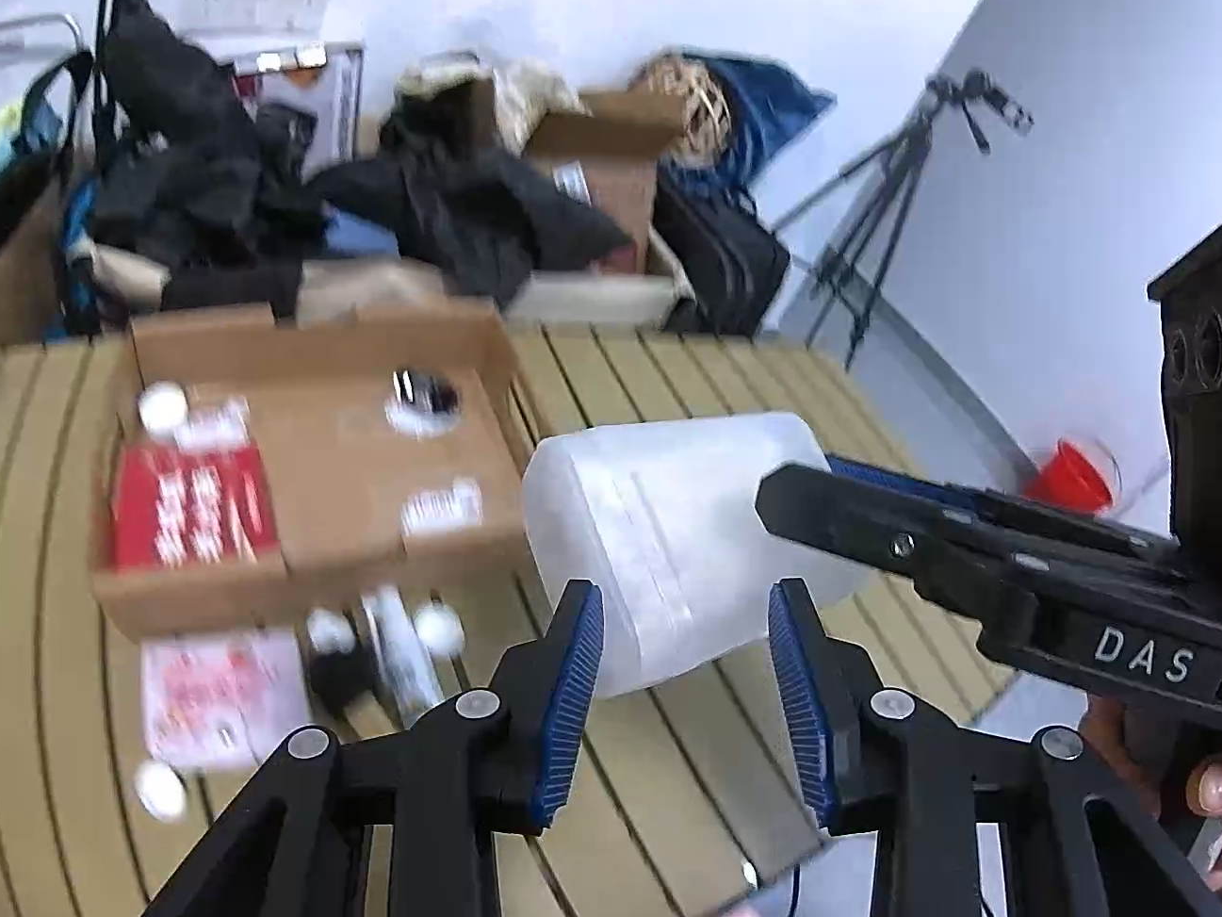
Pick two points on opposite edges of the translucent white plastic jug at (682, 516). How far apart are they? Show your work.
Physical size ≈ 6.5 cm
Opposite edges: (652, 423), (726, 651)
Size in pixels = √((726 − 652)² + (651 − 423)²) = 240 px
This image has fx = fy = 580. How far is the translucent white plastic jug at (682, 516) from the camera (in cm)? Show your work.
Depth = focal length × physical size / size in pixels = 580 × 6.5 / 240 = 15.7 cm
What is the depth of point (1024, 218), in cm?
197.2
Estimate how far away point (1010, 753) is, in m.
0.066
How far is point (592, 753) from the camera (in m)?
0.320
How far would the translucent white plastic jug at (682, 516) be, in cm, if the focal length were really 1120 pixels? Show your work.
Depth = focal length × physical size / size in pixels = 1120 × 6.5 / 240 = 30.3 cm
